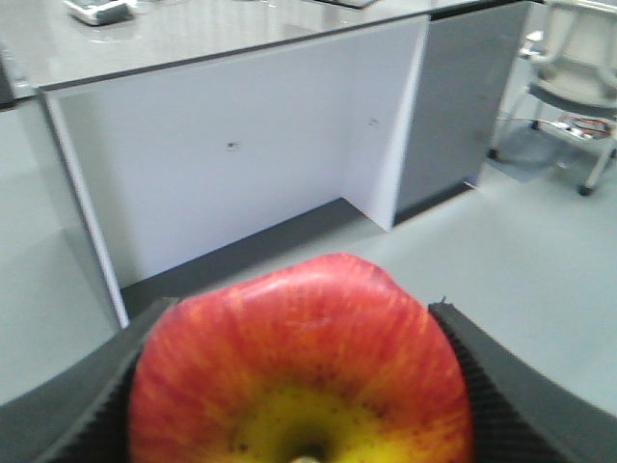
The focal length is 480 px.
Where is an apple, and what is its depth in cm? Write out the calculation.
Location: (309, 362)
Opposite edges: (140, 358), (455, 358)
Size in the image = 455 - 140 = 315 px
Actual size: about 5.8 cm
Distance from the camera = focal length * actual size / size in the image = 480 * 5.8 / 315 = 8.8 cm
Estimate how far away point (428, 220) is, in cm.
213.3
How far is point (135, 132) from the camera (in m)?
1.464
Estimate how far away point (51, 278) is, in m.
1.771
